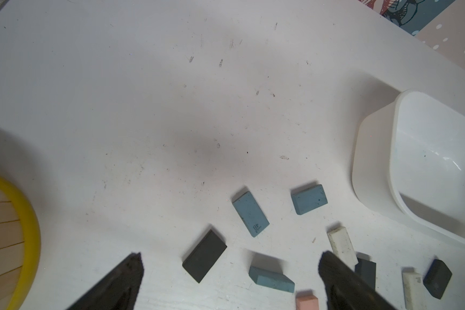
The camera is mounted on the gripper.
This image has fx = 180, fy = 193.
**Question:** Does the black eraser @ <204, 259> measure more than 1 centimetre in width? (Y/N)
**Answer:** Y.

**Question:** Could you work out how the blue eraser @ <271, 278> must move to reach the black eraser @ <204, 259>, in terms of the camera's left/right, up/down and forward/back?
**Answer:** 7.2 centimetres left, 1.9 centimetres up, 0.0 centimetres forward.

